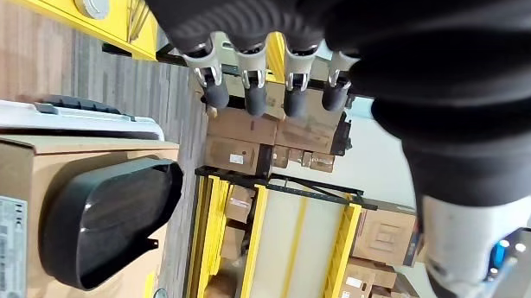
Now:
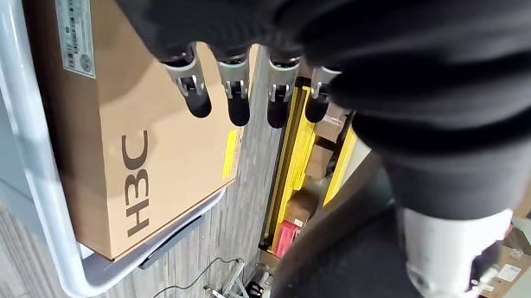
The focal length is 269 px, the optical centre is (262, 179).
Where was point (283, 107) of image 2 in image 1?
moved
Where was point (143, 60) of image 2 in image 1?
hidden
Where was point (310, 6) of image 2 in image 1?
on the gripper
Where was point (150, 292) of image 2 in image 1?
out of view
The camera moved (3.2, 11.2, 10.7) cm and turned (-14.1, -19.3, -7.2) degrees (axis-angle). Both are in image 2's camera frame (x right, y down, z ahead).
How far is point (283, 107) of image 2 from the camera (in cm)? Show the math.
In image 1: it moved, so can't triangulate
Estimated depth ≈ 17.7 cm
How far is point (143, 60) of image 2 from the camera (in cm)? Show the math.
In image 1: hidden, so can't triangulate
Estimated depth ≈ 27.2 cm
